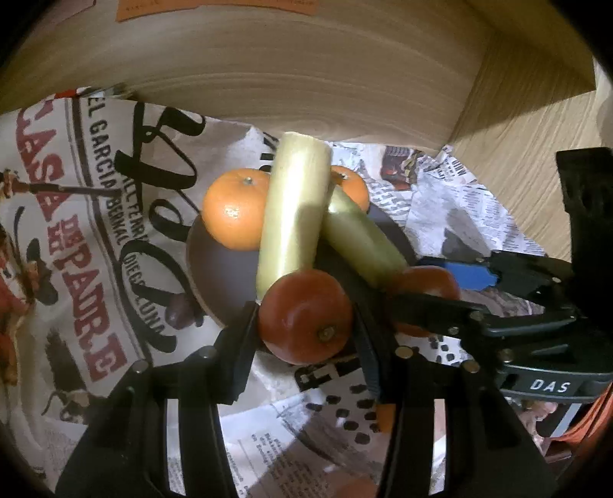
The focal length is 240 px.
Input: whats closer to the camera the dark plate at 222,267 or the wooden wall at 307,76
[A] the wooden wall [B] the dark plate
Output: B
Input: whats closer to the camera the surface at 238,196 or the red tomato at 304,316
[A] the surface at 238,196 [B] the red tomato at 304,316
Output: B
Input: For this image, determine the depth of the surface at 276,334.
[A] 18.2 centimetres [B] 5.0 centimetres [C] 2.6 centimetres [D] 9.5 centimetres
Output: D
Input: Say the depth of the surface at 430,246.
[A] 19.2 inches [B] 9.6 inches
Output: B
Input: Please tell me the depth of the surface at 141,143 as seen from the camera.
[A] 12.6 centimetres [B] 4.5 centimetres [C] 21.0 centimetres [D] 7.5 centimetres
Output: A
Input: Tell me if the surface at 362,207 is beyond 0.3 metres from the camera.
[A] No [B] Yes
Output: A
